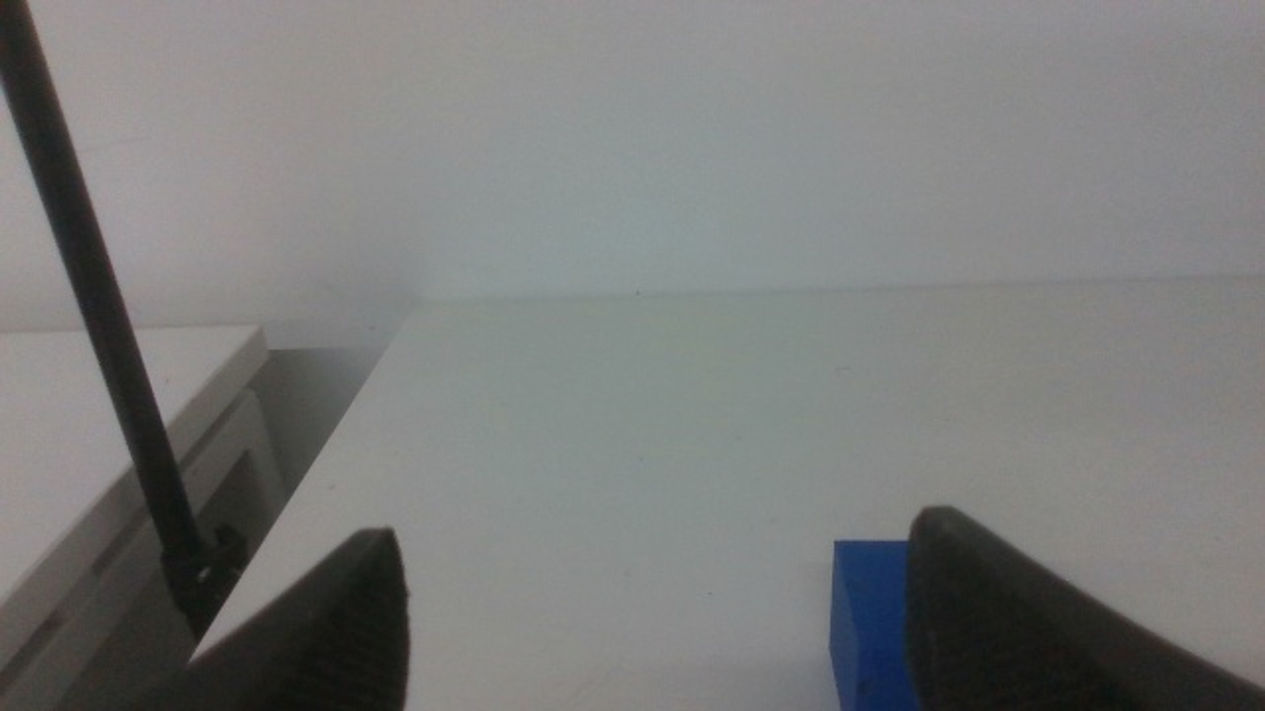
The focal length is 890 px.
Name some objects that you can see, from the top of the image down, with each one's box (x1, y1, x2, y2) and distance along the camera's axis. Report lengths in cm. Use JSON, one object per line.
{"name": "black pole", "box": [0, 0, 227, 634], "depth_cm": 48.2}
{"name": "blue box", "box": [830, 541, 919, 711], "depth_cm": 28.3}

